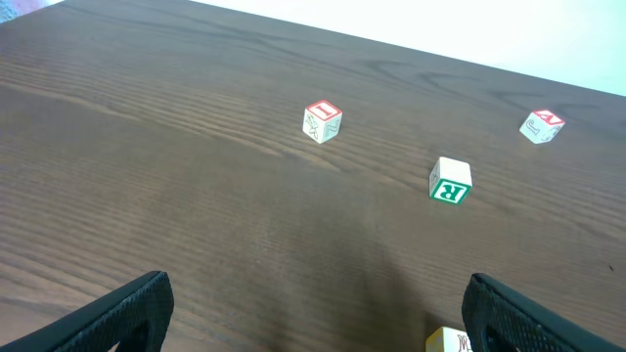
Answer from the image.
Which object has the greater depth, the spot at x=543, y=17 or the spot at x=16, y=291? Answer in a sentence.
Seen from the camera, of the spot at x=543, y=17 and the spot at x=16, y=291 the further one is the spot at x=543, y=17.

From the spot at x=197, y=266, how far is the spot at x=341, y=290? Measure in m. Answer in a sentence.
Between the spot at x=197, y=266 and the spot at x=341, y=290, the distance is 0.108 meters.

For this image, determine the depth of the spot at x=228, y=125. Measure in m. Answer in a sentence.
The camera is separated from the spot at x=228, y=125 by 0.348 meters.

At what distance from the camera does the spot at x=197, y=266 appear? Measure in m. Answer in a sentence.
The z-distance from the camera to the spot at x=197, y=266 is 0.233 meters.

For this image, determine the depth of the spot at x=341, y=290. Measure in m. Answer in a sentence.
The scene depth at the spot at x=341, y=290 is 0.234 meters.

